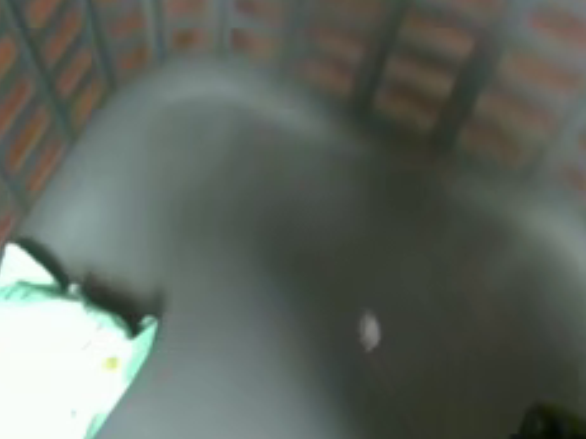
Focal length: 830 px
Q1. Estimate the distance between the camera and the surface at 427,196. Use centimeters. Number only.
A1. 35.9

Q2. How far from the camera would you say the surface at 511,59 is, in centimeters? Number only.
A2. 30.4

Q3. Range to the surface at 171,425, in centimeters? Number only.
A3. 31.1

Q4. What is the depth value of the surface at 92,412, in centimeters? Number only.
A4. 28.7

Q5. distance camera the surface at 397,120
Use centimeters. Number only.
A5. 35.7

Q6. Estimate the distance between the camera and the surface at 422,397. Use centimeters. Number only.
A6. 32.7

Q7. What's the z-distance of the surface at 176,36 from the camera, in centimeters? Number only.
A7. 35.0

